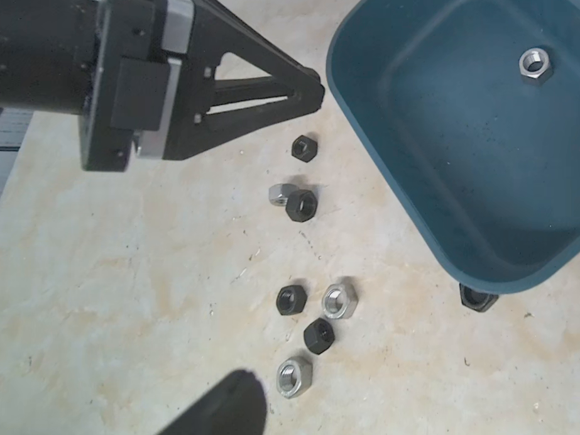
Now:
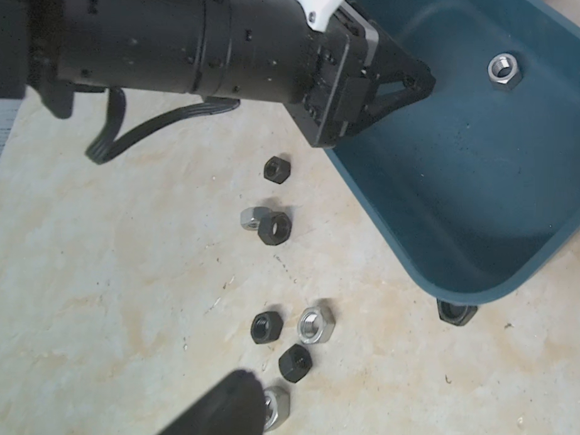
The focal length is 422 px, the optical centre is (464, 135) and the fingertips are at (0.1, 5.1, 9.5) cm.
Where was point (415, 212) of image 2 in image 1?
[441, 200]
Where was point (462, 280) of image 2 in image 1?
[486, 269]
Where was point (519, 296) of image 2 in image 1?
[541, 288]
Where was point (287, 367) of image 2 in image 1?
[311, 339]
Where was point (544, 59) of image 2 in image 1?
[576, 56]
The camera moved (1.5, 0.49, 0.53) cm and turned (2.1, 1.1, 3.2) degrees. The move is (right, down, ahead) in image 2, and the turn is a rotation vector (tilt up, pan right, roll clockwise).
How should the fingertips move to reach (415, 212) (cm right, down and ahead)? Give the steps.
Match in image 1: (441, 200)
Lens distortion: small
With the camera's turn undone = (441, 200) rotated by (-2.1, -1.1, -3.2) degrees = (437, 217)
Shift in x = 437 - 415 = 22 px
Pixels from centre = 437 - 464 = -27 px
Depth = (focal length * move right - pixels from centre * move ahead) / shift = (422 * 1.5 - (-27) * 0.53) / 22 = (633 - (-14.31)) / 22 = 647.31 / 22 = 29.4 cm
Right of the camera: about -3.4 cm
Down from the camera: about 5.0 cm
From the fingertips = (right, down, depth) - fingertips = (-3.4, 5.0, 29.4) - (0.1, 5.1, 9.5) = (-3.5, -0.1, 19.9) cm
Between the fingers? no
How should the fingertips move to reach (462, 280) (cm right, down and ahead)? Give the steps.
Match in image 1: (486, 269)
Lens distortion: small
With the camera's turn undone = (486, 269) rotated by (-2.1, -1.1, -3.2) degrees = (486, 285)
Shift in x = 486 - 462 = 24 px
Pixels from centre = 486 - 464 = 22 px
Depth = (focal length * move right - pixels from centre * move ahead) / shift = (422 * 1.5 - 22 * 0.53) / 24 = (633 - 11.66) / 24 = 621.34 / 24 = 25.9 cm
Right of the camera: about -0.1 cm
Down from the camera: about 8.3 cm
From the fingertips = (right, down, depth) - fingertips = (-0.1, 8.3, 25.9) - (0.1, 5.1, 9.5) = (-0.2, 3.2, 16.4) cm
Between the fingers? no
